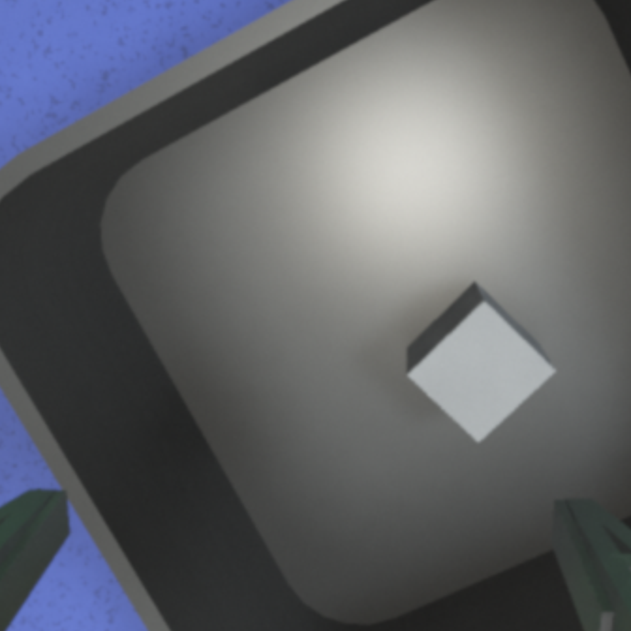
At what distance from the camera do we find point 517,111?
0.244m

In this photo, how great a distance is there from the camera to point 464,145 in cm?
24.7

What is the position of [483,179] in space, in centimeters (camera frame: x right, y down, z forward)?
(4.9, -4.0, 24.9)

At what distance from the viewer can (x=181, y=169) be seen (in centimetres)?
25.7

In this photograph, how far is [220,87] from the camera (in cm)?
19.7

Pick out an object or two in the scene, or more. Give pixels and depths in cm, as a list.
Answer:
- block [477, 363]: 23.0 cm
- bin [348, 230]: 25.6 cm

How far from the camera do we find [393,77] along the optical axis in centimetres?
24.5

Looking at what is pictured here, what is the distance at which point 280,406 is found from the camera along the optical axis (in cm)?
27.0

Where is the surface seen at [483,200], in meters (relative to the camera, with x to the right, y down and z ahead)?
(0.049, -0.034, 0.250)

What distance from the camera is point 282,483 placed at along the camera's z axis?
27.6cm

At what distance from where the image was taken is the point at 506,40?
0.240 meters
